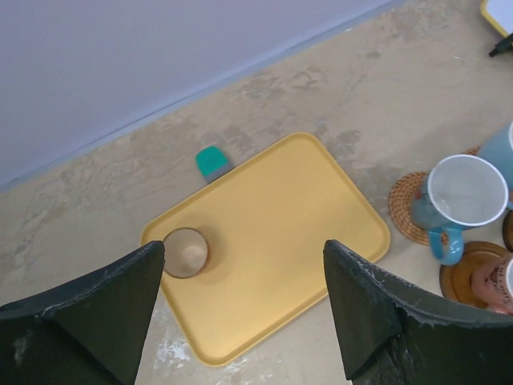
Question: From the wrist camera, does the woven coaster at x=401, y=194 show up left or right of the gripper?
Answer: right

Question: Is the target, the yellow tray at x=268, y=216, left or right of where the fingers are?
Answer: right

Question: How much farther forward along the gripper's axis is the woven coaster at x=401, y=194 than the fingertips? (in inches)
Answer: 8.6

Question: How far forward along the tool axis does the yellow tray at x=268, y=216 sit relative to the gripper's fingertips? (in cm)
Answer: 20.1

